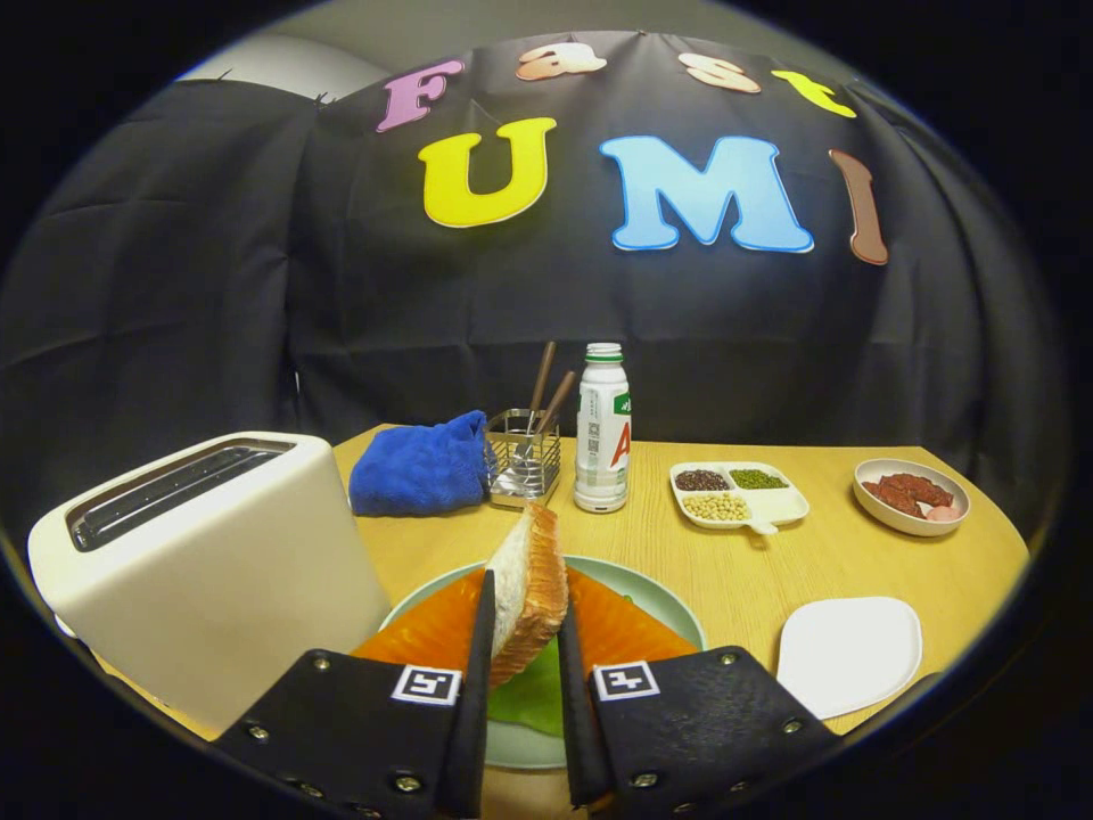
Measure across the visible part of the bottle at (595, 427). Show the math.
Real size: about 5.8 cm
Edges: (576, 426), (630, 429)
Size in the image = sqrt((630 - 576)^2 + (429 - 426)^2) = 54 px
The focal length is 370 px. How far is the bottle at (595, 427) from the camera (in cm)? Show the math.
Depth = focal length * real size / size in the image = 370 * 5.8 / 54 = 39.7 cm
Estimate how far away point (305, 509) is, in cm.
16.2
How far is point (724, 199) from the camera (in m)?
0.456
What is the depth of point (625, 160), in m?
0.500
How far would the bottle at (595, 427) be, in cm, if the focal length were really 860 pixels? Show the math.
Depth = focal length * real size / size in the image = 860 * 5.8 / 54 = 92.4 cm
